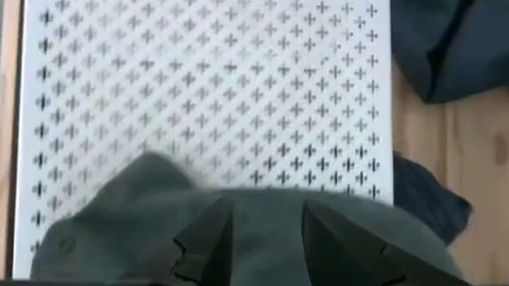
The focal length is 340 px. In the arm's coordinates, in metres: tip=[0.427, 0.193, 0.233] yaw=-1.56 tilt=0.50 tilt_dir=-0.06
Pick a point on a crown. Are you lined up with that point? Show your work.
Crown: pixel (264, 246)
Going straight down, the gripper lands at: (252, 216)
Gap right in the image ≈ 0.007 m
Gap up in the image ≈ -0.016 m
Image right, in the arm's axes = (cos(yaw), sin(yaw)) = (cos(-1.56), sin(-1.56)) = (0.011, -1.000)
Image up, in the arm's axes = (-sin(yaw), cos(yaw)) = (1.000, 0.011)
Move = gap right * image right + gap up * image up = 0.007 * (0.011, -1.000) + (-0.016) * (1.000, 0.011) = (-0.016, -0.007) m
Target = tip + move = (0.427, 0.193) + (-0.016, -0.007) = (0.411, 0.186) m
Length of the move = sqrt((-0.016)^2 + (-0.007)^2) = 0.017 m
Lined up (within 0.02 m)? 0.017 < 0.02, so yes
